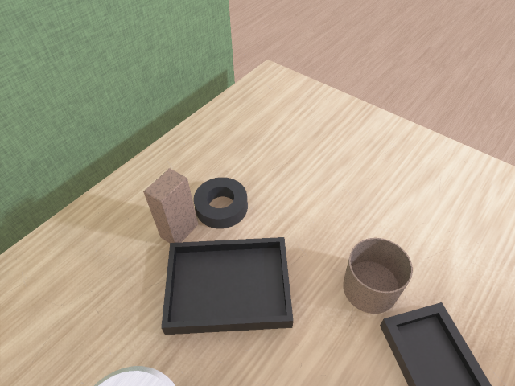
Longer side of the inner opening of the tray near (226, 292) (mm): 111 mm
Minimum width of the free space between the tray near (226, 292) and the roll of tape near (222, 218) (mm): 27 mm
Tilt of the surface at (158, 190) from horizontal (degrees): 0 degrees
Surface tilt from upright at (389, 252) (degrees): 2 degrees
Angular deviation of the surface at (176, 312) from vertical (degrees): 90 degrees
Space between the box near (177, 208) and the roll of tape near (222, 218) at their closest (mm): 5 mm
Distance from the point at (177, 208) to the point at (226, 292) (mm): 98 mm
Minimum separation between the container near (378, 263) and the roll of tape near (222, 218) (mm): 130 mm
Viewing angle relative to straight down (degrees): 39 degrees
